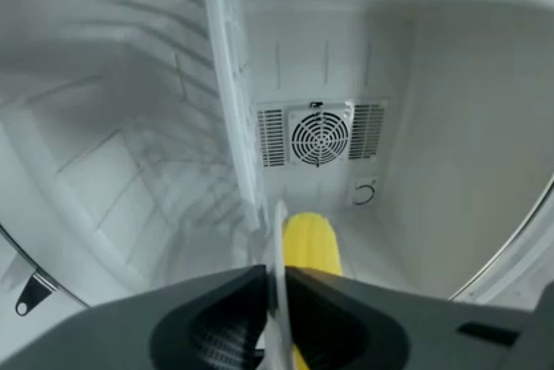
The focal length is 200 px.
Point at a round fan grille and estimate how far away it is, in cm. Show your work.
Position in the image: (320, 137)
Endpoints: (293, 149), (346, 126)
Size in pixels = √((346 − 293)² + (149 − 126)²) = 58 px
Real size ≈ 8.1 cm
Depth = focal length × real size ÷ size in pixels = 200 × 8.1 ÷ 58 = 27.9 cm
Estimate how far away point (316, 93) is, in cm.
24.6
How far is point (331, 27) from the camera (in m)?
0.20
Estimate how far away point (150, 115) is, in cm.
23.6
